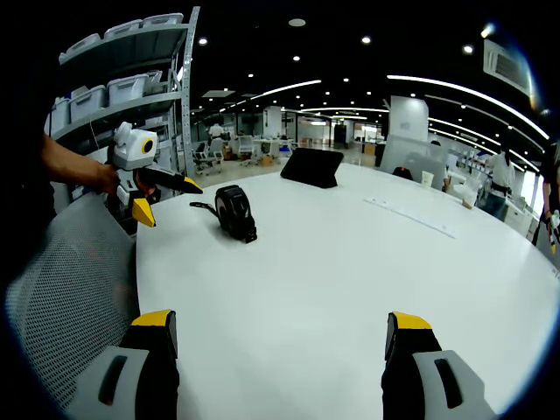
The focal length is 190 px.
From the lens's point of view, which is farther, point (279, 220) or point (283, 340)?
point (279, 220)

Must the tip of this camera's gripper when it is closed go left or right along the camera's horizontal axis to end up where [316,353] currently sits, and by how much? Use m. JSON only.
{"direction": "right", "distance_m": 0.028}

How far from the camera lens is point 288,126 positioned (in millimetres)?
4818

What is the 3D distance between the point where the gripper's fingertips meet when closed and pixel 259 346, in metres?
0.070

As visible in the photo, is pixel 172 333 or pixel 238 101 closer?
pixel 172 333

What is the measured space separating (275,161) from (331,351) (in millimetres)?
4274

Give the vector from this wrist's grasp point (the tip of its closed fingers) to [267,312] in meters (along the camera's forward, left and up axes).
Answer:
(0.065, 0.021, -0.039)

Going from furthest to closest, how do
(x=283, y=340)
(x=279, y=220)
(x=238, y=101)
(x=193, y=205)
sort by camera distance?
(x=238, y=101), (x=193, y=205), (x=279, y=220), (x=283, y=340)

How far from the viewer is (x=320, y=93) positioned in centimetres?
430.3

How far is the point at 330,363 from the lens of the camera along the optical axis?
0.133 meters

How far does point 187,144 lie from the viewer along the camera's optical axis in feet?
2.835

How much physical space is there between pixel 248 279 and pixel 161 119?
78.21 inches

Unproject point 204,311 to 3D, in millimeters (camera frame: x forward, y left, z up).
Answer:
(185, 91, -103)

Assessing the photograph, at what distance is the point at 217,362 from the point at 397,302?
0.221 meters

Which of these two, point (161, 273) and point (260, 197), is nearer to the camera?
point (161, 273)

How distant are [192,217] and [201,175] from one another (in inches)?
132.23

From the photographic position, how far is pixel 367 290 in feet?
0.711

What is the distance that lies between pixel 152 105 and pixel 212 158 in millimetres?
2961

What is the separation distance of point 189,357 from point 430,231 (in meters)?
0.521

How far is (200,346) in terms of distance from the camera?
0.471 feet

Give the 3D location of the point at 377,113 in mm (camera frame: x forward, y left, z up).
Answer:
(4317, -2844, 3282)

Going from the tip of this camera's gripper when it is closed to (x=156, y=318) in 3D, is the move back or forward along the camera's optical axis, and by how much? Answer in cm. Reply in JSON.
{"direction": "back", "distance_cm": 4.2}

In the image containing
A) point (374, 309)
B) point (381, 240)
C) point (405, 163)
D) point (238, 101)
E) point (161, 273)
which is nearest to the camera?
point (374, 309)

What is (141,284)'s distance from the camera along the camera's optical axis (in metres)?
0.206

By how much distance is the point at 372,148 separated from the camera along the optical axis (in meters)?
4.653

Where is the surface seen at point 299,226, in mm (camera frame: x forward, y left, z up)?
(367, -34, -7)

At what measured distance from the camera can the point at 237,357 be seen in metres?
0.139
